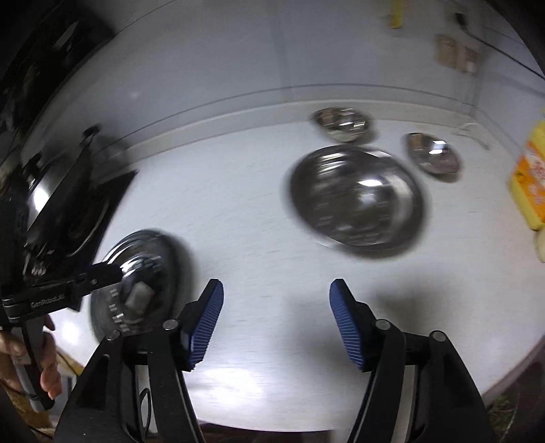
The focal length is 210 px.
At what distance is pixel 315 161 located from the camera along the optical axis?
28.0 cm

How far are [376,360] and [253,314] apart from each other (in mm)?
172

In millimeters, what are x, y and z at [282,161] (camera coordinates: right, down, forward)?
(16, -124, 365)

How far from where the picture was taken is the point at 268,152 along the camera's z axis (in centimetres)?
39.0

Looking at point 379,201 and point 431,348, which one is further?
point 379,201

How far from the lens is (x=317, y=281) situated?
22.6cm

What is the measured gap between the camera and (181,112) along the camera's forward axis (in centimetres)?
43.1

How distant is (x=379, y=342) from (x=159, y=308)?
9.83 inches

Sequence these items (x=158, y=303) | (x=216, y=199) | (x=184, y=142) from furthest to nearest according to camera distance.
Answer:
(x=184, y=142) > (x=216, y=199) > (x=158, y=303)

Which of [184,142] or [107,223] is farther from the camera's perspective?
[184,142]

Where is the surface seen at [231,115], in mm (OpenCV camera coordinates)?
(-100, -271, 438)

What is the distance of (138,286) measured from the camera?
0.254 m

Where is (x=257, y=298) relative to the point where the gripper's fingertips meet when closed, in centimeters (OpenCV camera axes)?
(-1.9, 4.0, 9.7)

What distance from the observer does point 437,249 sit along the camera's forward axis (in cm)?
21.3

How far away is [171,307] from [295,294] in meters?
0.151

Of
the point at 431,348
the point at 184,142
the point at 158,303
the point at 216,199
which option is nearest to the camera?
the point at 431,348

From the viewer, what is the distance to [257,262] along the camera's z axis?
254 millimetres

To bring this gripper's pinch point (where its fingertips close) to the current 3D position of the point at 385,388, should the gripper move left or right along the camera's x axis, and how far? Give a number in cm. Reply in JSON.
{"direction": "right", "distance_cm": 3.3}

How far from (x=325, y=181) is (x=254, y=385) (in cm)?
26.6

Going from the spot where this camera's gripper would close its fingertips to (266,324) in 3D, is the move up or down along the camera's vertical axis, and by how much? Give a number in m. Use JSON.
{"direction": "down", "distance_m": 0.064}

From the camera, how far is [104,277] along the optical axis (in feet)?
0.444

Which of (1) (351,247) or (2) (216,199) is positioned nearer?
(1) (351,247)

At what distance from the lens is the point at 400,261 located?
0.218 metres

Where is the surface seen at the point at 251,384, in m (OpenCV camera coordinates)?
(-0.022, 0.156, 0.169)

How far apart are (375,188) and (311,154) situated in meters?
0.105

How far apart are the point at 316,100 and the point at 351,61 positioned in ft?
0.431

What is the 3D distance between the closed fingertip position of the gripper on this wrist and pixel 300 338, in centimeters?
10.1
